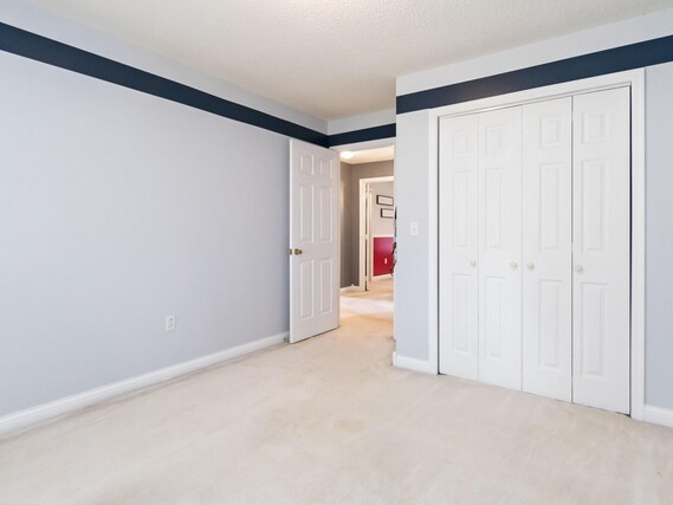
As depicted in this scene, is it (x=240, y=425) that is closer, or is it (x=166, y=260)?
(x=240, y=425)

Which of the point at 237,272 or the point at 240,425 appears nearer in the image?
the point at 240,425

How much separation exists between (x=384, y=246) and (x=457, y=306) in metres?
6.08

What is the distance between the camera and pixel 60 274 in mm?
2362

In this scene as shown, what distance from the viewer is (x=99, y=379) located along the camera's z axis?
2.55 metres

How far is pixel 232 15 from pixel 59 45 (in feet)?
3.45

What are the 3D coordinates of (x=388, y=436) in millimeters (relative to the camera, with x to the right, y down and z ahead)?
(280, 990, 2089)

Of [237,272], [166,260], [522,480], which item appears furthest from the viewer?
[237,272]

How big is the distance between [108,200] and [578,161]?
305cm

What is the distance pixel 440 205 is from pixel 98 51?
2.56 m

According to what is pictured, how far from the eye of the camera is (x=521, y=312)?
2699 millimetres

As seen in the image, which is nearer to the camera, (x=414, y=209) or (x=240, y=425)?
(x=240, y=425)

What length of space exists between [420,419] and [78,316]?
2.19m

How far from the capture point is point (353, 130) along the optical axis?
14.2 feet

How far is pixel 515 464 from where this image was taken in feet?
6.03

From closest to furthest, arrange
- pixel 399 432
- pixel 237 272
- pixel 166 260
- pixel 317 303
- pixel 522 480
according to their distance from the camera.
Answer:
pixel 522 480 < pixel 399 432 < pixel 166 260 < pixel 237 272 < pixel 317 303

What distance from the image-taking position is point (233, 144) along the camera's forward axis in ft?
11.3

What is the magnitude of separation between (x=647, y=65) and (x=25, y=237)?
371cm

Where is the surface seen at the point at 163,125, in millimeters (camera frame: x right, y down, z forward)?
(-1277, -937, 2899)

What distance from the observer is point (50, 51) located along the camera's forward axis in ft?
7.57

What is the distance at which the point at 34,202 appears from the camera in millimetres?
2246

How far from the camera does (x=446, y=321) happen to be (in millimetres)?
3026

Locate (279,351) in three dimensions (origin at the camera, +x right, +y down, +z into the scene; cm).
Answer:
(-53, 93, 364)
